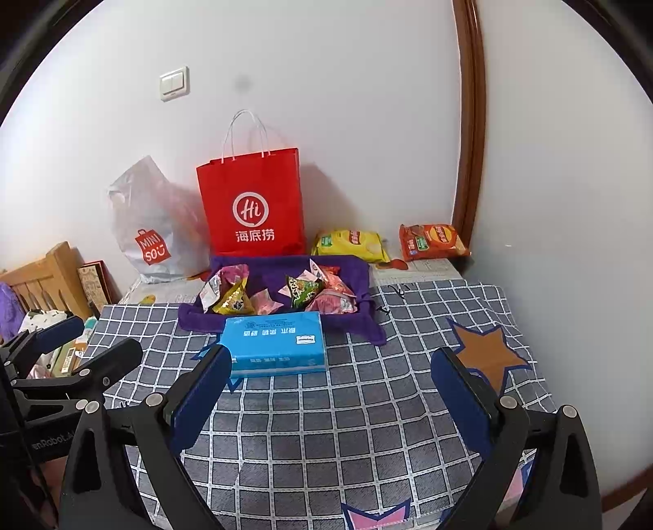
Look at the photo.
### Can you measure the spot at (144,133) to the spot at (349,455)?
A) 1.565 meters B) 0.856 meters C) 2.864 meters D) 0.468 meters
B

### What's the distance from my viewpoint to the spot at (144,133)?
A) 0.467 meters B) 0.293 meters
A

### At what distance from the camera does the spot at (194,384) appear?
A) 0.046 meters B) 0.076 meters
B

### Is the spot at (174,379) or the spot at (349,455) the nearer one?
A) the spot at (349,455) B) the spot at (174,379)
A

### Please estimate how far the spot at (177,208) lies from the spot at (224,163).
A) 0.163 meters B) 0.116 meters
A

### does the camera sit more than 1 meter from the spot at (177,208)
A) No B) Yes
A

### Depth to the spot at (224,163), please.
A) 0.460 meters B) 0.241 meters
A

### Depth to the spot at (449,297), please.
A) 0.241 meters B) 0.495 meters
B

